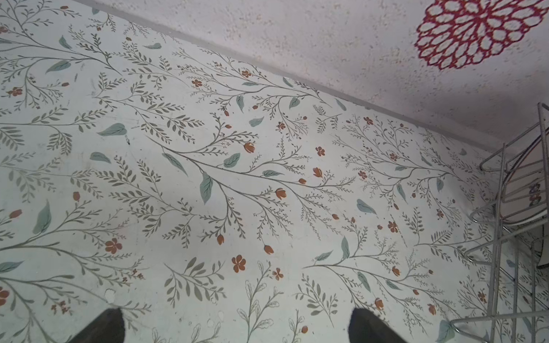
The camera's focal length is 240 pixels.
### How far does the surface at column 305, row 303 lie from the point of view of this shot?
The distance between the lens and the surface at column 305, row 303 is 265 mm.

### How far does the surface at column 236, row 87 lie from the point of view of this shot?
The distance between the lens and the surface at column 236, row 87 is 395 mm.

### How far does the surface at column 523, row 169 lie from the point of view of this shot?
The distance between the lens and the surface at column 523, row 169 is 488 mm.

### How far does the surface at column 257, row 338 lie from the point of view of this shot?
The distance between the lens and the surface at column 257, row 338 is 228 mm.

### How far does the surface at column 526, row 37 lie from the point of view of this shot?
The distance between the lens and the surface at column 526, row 37 is 473 mm.

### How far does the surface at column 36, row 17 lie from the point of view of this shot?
The distance between the lens and the surface at column 36, row 17 is 308 mm.

